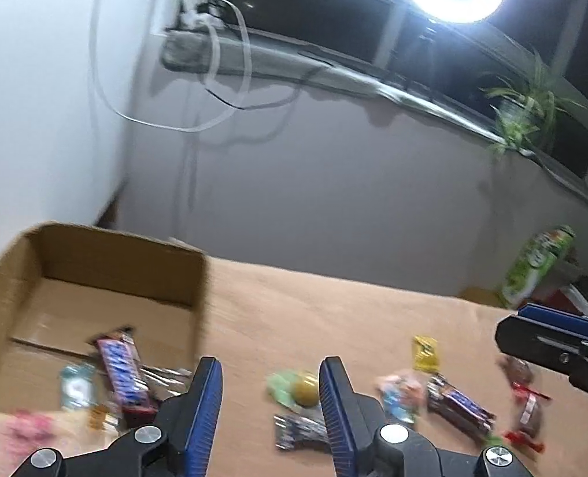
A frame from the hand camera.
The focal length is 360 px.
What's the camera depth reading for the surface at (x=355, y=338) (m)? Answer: The surface at (x=355, y=338) sits about 0.334 m away.
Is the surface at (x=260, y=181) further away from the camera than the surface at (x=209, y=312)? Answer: yes
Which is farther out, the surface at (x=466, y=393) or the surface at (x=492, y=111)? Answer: That would be the surface at (x=492, y=111).
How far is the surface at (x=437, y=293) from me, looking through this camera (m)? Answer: 0.975 m, roughly.
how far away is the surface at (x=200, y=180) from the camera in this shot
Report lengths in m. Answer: Somewhere near 0.736 m.
